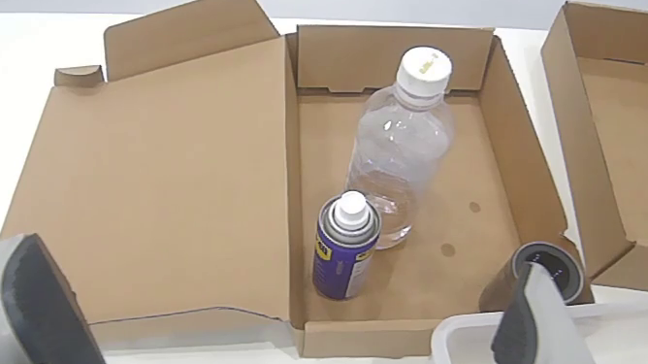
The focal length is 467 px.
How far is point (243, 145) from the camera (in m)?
0.409
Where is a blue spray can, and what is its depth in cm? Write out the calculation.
Pixel: (343, 241)
Endpoints: (315, 239), (371, 252)
Size in the image = √((371 − 315)² + (252 − 239)²) = 57 px
Real size ≈ 4.1 cm
Distance from the camera = focal length × real size ÷ size in the image = 467 × 4.1 ÷ 57 = 33.6 cm
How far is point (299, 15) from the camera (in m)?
1.940
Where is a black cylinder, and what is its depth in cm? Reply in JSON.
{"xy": [561, 265], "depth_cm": 33.6}
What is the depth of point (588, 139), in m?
0.420
